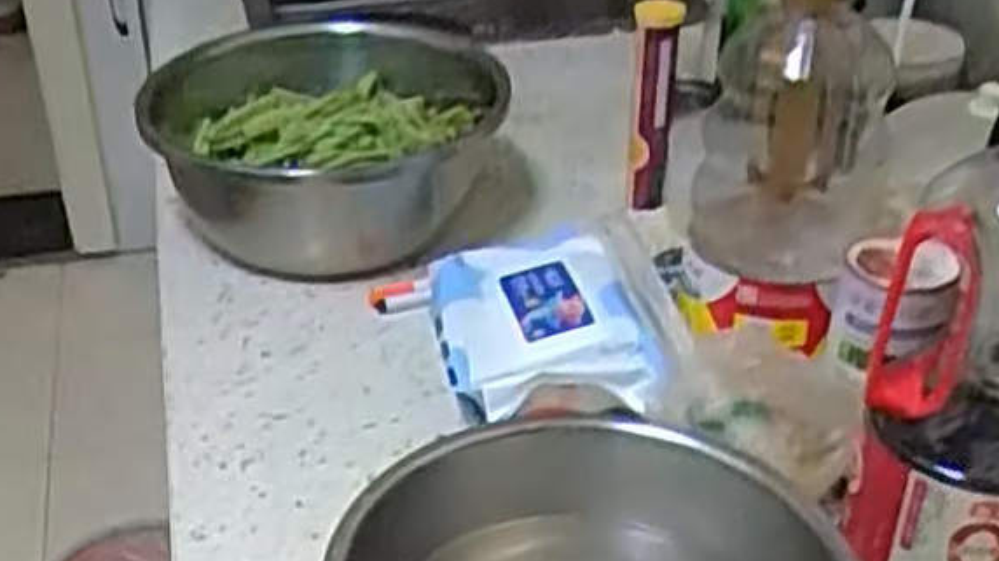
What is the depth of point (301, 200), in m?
0.885
